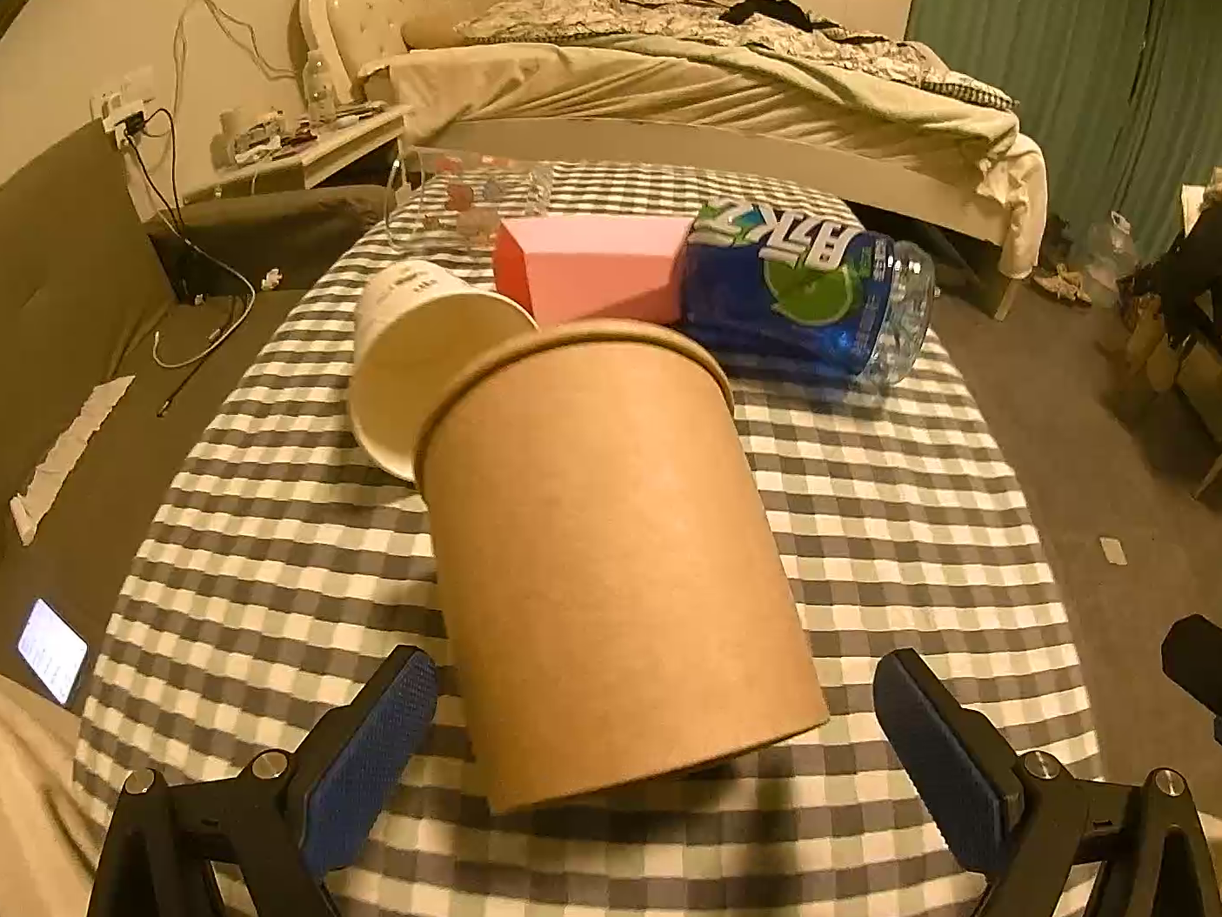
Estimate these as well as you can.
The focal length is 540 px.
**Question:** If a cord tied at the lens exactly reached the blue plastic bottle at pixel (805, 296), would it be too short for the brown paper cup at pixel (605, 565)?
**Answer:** No.

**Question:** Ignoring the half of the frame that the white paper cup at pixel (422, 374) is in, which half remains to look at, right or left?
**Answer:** Right.

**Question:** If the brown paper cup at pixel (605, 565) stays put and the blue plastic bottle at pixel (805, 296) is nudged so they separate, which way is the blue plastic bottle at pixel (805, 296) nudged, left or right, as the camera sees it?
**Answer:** Right.

